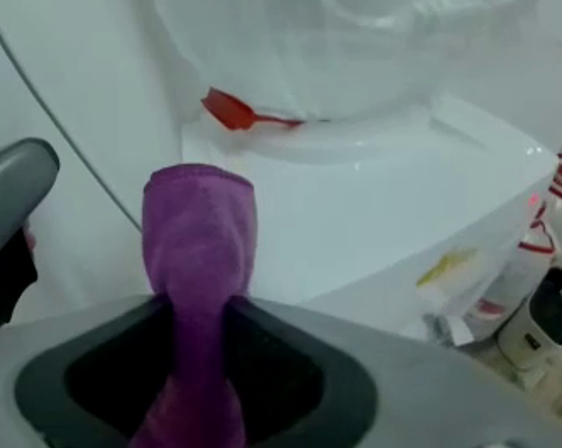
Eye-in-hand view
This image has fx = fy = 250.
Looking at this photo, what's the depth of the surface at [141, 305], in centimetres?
8.9 centimetres.
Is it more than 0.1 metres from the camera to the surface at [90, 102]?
Yes.
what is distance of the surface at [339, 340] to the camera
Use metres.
0.076 metres.
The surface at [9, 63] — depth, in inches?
6.1 inches.
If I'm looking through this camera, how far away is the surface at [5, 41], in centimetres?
13.7 centimetres.
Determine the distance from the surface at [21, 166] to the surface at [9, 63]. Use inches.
11.4 inches.
